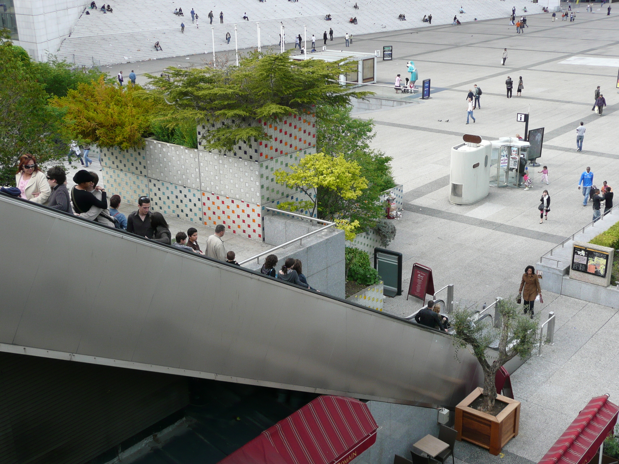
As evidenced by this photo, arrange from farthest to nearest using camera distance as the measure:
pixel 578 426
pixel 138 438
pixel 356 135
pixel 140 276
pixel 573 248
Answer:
pixel 356 135
pixel 573 248
pixel 578 426
pixel 138 438
pixel 140 276

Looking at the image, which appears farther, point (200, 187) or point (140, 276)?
point (200, 187)

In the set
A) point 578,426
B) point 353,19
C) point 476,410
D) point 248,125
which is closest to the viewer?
point 578,426

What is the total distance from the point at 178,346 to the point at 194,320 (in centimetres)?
26

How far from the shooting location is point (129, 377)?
6.43 metres

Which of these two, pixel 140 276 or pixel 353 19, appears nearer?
pixel 140 276

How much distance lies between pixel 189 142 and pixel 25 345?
29.9ft

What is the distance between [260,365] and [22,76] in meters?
11.4

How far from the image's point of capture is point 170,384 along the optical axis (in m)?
7.00

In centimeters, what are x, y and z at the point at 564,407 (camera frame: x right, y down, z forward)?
(451, 311, 1073)

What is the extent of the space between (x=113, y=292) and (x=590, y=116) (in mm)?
32274

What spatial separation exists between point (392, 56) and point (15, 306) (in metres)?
51.3

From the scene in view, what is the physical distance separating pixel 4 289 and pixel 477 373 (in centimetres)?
870

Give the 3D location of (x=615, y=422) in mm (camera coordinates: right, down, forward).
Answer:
(4425, 2763, 8789)

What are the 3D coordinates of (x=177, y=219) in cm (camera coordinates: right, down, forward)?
(-298, -28, 1370)

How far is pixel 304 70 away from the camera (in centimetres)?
1216

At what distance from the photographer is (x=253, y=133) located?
37.4 feet

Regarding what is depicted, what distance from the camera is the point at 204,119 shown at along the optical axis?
39.4ft

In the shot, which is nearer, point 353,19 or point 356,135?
point 356,135

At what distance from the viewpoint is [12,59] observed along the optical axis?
46.6 feet

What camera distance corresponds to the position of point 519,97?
36.7 metres

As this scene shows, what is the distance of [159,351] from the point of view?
5.23 m

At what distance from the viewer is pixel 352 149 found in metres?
16.6
